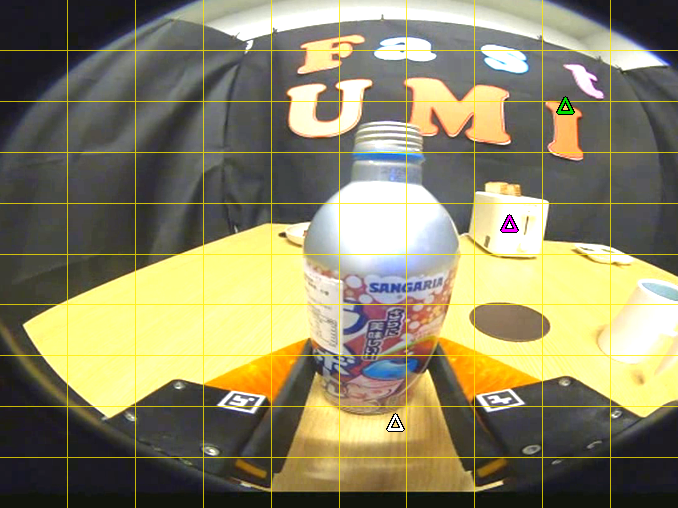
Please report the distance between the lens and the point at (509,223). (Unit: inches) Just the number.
19.6
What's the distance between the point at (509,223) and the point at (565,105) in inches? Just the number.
28.5
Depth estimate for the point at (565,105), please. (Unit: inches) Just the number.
22.8
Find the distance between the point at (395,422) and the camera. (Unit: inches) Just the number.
5.6
